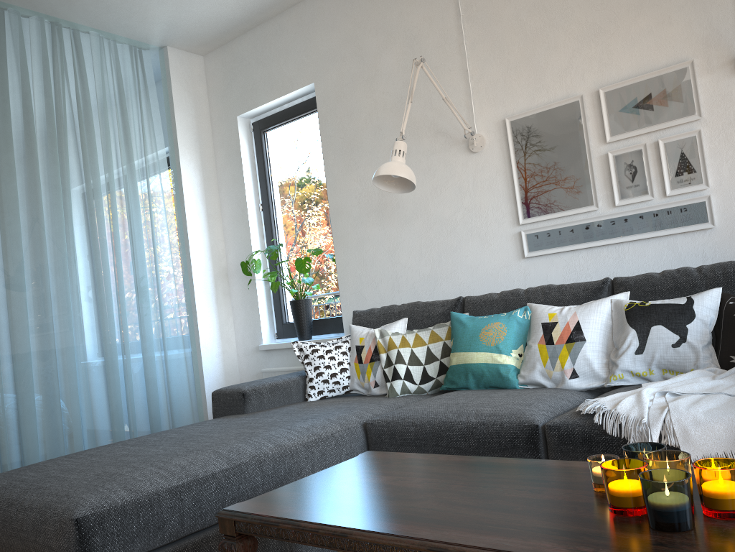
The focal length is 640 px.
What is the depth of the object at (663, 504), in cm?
103.2
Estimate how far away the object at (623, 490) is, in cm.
112.3
